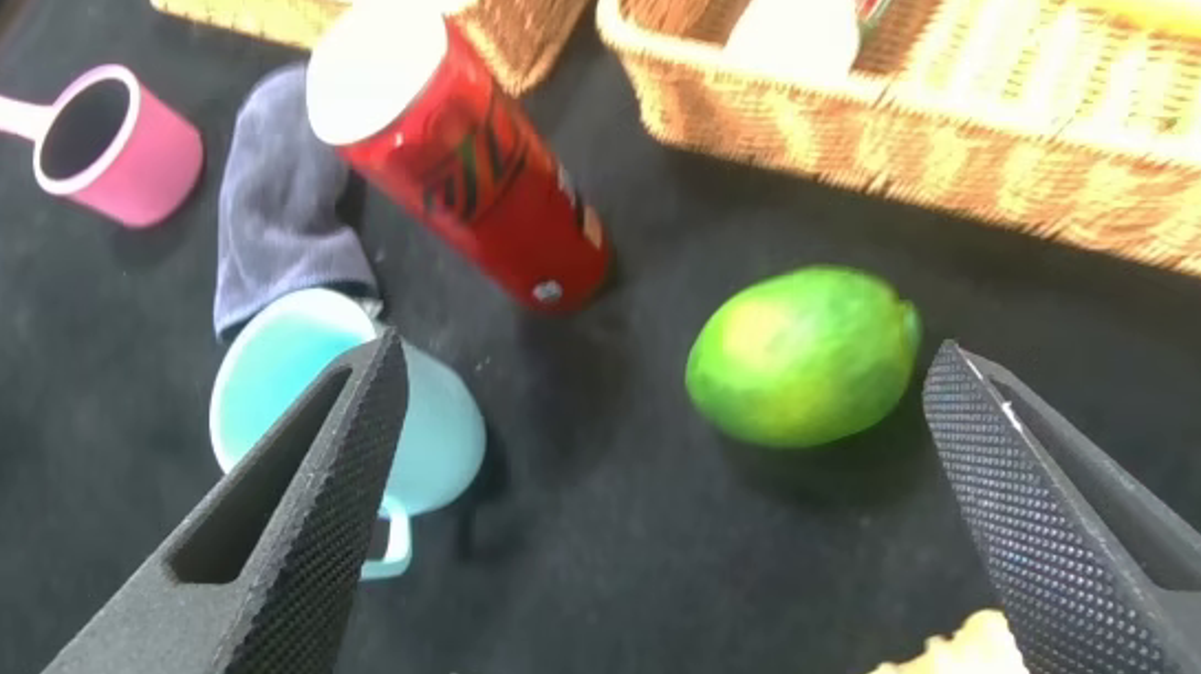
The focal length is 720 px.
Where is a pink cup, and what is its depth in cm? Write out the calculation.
Pixel: (120, 155)
Endpoints: (40, 183), (134, 78)
Apparent size = sqrt((134 - 40)^2 + (183 - 78)^2) = 141 px
Actual size ≈ 9.1 cm
Distance from the camera = focal length * actual size / apparent size = 720 * 9.1 / 141 = 46.5 cm
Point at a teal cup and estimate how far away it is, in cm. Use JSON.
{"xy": [316, 322], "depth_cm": 28.7}
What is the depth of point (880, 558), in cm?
26.4
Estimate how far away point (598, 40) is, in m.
0.39
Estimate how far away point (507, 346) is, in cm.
35.3
